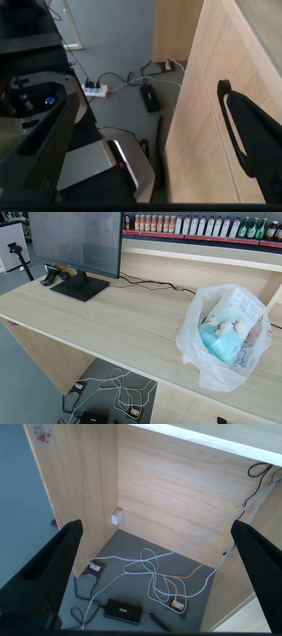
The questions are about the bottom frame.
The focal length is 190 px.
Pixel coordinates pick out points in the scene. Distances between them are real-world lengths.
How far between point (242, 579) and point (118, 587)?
2.220 feet

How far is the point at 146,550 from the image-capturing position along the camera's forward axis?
1300mm

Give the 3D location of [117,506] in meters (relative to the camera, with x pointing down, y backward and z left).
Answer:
(-0.143, -1.230, 0.143)

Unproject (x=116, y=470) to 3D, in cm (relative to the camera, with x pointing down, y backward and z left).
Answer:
(-31.2, -104.8, 12.5)

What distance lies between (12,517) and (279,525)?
160.4 cm

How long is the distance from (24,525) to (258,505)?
1.449m

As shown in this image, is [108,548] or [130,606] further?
[108,548]

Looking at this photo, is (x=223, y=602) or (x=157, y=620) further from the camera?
(x=157, y=620)

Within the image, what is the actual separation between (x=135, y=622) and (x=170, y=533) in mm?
547

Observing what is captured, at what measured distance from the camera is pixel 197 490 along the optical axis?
0.949 metres

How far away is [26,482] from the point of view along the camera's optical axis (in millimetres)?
1686

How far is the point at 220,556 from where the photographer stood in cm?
116.5

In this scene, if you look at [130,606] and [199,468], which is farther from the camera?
[130,606]

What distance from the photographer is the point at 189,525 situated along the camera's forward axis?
111.1cm

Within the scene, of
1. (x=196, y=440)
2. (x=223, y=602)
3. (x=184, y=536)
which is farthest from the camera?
(x=184, y=536)

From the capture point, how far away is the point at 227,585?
2.828 ft

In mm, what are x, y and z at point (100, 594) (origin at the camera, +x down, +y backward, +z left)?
(366, -1108, 227)

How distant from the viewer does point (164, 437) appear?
86.5cm

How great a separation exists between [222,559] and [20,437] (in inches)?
90.69

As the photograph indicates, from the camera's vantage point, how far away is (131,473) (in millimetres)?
1042

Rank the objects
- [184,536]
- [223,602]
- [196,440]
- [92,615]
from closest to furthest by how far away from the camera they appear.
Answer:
[196,440]
[223,602]
[92,615]
[184,536]

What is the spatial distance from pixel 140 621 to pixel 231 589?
1.576 ft

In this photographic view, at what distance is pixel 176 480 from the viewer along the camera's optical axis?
3.149ft
